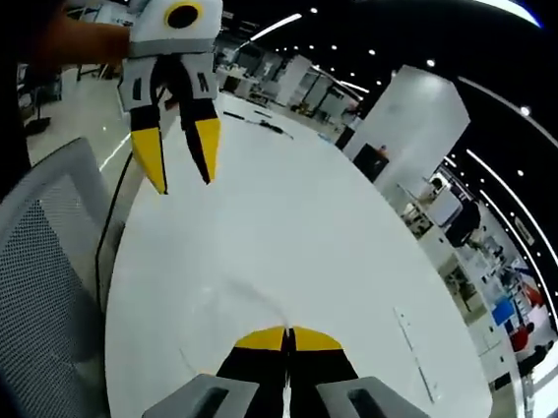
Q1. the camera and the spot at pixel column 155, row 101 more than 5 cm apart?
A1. yes

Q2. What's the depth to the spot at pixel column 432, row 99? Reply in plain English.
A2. Estimated at 190.7 cm.

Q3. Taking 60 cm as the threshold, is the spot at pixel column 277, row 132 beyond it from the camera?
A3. yes

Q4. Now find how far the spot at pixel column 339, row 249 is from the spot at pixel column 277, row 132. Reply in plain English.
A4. 78.8 cm

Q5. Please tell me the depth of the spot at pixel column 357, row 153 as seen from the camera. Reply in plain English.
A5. Close to 274.9 cm.

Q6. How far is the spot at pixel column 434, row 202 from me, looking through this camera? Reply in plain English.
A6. Close to 194.8 cm.

